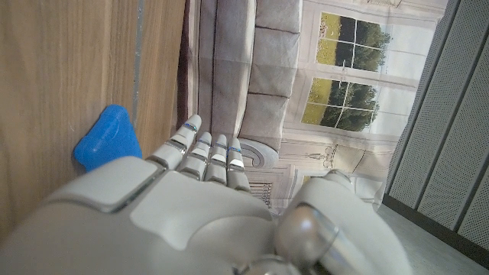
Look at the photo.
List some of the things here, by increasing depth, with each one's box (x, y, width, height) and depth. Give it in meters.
- blue plastic object: [74, 105, 68, 67]; 0.228 m
- printed backdrop curtain: [284, 0, 163, 205]; 0.579 m
- gray perforated panel: [386, 0, 74, 192]; 1.169 m

